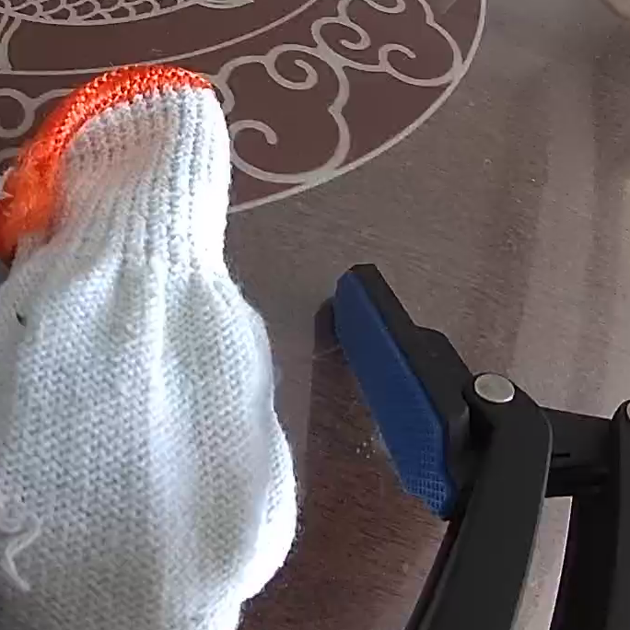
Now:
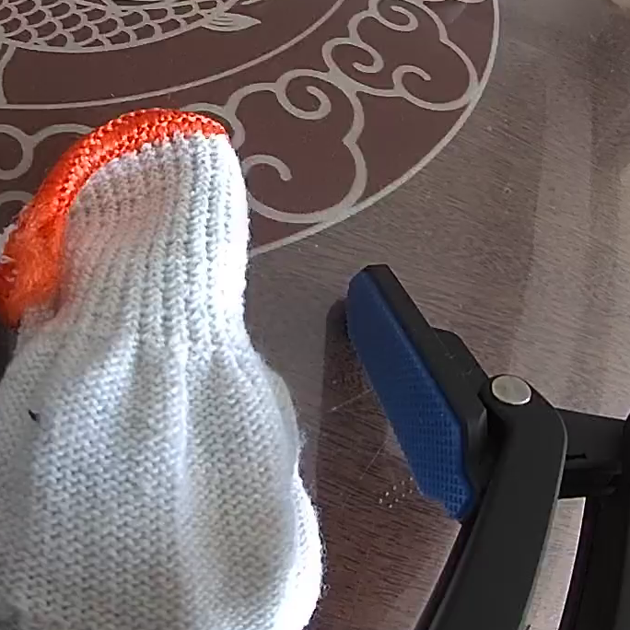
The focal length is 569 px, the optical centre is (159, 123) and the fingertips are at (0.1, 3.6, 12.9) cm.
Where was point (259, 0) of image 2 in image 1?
out of view
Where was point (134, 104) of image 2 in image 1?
[131, 72]
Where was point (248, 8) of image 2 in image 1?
out of view
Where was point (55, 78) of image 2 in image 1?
[58, 48]
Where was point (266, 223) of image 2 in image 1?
[252, 181]
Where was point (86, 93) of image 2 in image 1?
[86, 61]
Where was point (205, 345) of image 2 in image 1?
[184, 268]
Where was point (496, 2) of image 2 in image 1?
out of view
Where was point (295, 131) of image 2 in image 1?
[282, 99]
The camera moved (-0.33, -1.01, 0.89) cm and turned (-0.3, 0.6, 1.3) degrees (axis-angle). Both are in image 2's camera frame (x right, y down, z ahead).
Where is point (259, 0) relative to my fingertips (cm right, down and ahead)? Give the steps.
Same point in image 1: out of view, so can't triangulate
Estimated depth ≈ 18.0 cm
Right of the camera = (x − centre x) × depth ÷ focal length = (259 − 159) × 18.0 ÷ 569 = 3.2 cm
Down from the camera = (y − centre y) × depth ÷ focal length = (0 − 123) × 18.0 ÷ 569 = -3.9 cm
Offset = (right, down, depth) − fingertips = (3.2, -3.9, 18.0) − (0.1, 3.6, 12.9) = (3.1, -7.5, 5.1) cm
Between the fingers? no
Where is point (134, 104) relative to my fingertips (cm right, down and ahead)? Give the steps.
Same point in image 1: (131, 72)
Lens distortion: small
Corrected for the turn = (131, 72) rotated by (0.3, -0.6, -1.3) degrees = (124, 70)
Disparity in y = 70 − 104 = -34 px
Pixels from centre = 70 − 123 = -53 px
Depth = (focal length × move down − pixels from centre × move ahead) ÷ disparity = (569 × (-1.01) − (-53) × 0.89) ÷ (-34) = (-574.69 − (-47.17)) ÷ (-34) = -527.52 ÷ (-34) = 15.5 cm
Right of the camera = (x − centre x) × depth ÷ focal length = (134 − 159) × 15.5 ÷ 569 = -0.7 cm
Down from the camera = (y − centre y) × depth ÷ focal length = (104 − 123) × 15.5 ÷ 569 = -0.5 cm
Offset = (right, down, depth) − fingertips = (-0.7, -0.5, 15.5) − (0.1, 3.6, 12.9) = (-0.8, -4.1, 2.6) cm
Between the fingers? no
